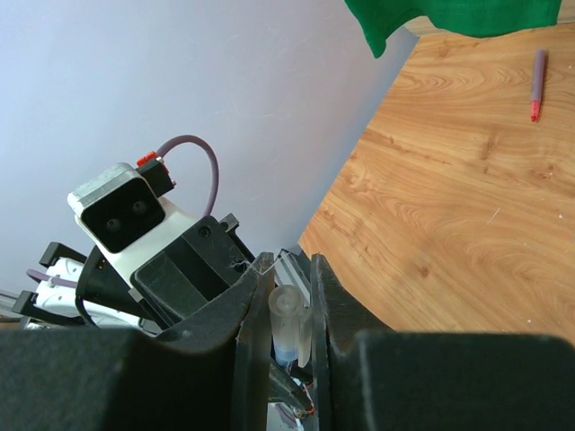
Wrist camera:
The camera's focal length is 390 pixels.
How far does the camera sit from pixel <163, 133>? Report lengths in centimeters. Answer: Around 70.1 centimeters.
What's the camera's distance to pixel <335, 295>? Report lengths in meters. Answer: Around 0.099 meters.
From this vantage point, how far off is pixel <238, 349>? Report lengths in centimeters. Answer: Around 7.0 centimeters.
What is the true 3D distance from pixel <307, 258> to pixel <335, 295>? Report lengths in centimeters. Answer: Around 64.9 centimeters.
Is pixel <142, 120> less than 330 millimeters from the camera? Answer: No.
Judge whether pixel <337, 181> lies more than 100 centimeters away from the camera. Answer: No.
